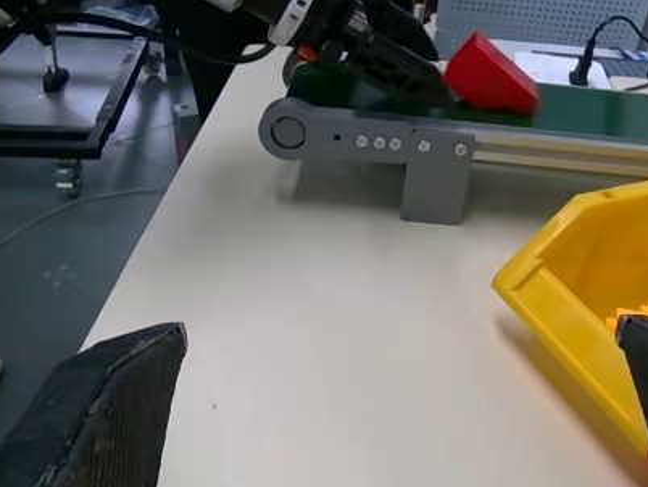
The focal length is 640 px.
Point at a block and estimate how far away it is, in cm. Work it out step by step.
Location: (482, 73)
Opposite edges: (474, 106), (513, 62)
Size in pixels = √((513 - 474)² + (106 - 62)²) = 59 px
True size ≈ 3.6 cm
Distance from the camera = focal length × true size / size in pixels = 640 × 3.6 / 59 = 39.1 cm
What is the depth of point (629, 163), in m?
0.397
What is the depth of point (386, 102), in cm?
40.9
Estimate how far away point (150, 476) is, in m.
0.085
